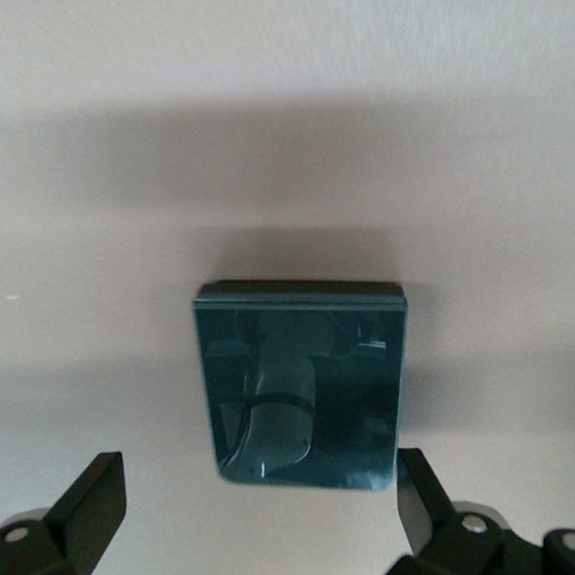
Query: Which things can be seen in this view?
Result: A dark, glossy, squarish device and two black gripper fingers are visible over a pale surface.
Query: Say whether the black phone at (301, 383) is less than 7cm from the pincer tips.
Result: yes
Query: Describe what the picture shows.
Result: A robot gripper's black fingers are open near a shiny, dark, squarish object on a plain light surface, with soft shadows around it.
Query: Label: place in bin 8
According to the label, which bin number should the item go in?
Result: The item should go in bin 8.
